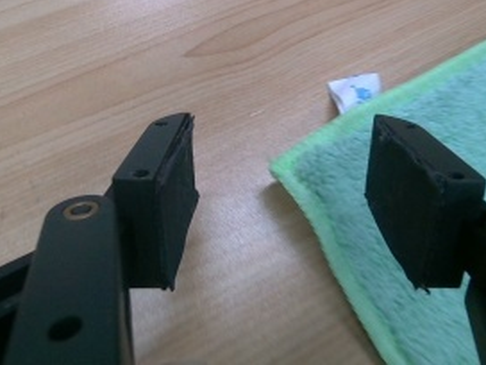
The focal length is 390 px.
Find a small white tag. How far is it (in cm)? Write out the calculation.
Position in the image: (352, 90)
Edges: (332, 100), (377, 77)
Size in pixels = √((377 − 332)² + (100 − 77)²) = 51 px
Real size ≈ 2.1 cm
Depth = focal length × real size ÷ size in pixels = 390 × 2.1 ÷ 51 = 16.1 cm
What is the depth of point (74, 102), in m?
0.142
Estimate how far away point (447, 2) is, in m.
0.180
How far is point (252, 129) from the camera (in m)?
0.143
